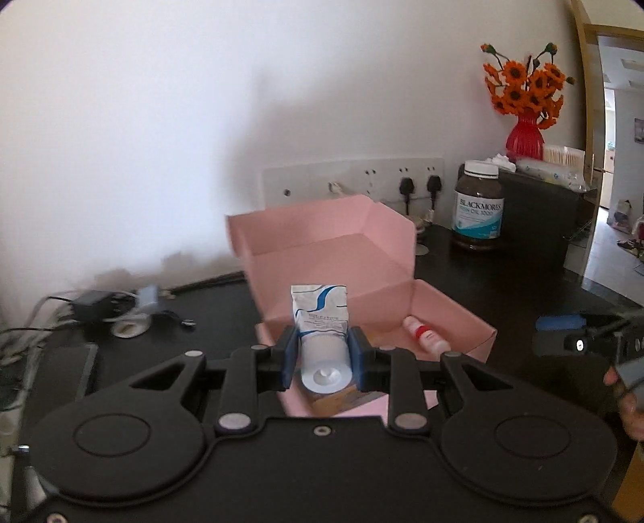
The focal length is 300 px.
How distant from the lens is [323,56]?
439 millimetres

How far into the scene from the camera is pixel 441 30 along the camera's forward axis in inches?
20.01

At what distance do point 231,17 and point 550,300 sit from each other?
0.670m

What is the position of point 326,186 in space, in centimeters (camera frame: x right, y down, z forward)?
(0.6, -13.6, 52.8)

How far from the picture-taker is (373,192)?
1.897ft

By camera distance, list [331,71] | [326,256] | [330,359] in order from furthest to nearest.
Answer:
[331,71] > [326,256] > [330,359]

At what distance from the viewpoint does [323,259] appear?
1.129 ft

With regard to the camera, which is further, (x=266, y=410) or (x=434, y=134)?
(x=434, y=134)

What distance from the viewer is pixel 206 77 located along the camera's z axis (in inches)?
14.71

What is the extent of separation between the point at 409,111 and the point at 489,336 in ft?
1.660

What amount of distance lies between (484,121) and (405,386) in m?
0.832

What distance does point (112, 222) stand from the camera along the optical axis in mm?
382

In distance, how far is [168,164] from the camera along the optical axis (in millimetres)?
398

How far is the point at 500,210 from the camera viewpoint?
482 mm

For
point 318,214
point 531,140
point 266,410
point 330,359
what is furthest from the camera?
point 531,140

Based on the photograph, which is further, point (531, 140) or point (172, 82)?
point (531, 140)

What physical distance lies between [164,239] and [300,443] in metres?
0.460

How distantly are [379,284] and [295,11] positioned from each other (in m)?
0.474

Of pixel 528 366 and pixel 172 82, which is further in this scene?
pixel 172 82

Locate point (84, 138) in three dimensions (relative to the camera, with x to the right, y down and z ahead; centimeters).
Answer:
(-35.7, -18.5, 31.5)

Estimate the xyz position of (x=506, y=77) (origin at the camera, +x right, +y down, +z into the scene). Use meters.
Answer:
(0.408, -0.412, 0.480)

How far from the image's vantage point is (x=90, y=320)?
0.319m
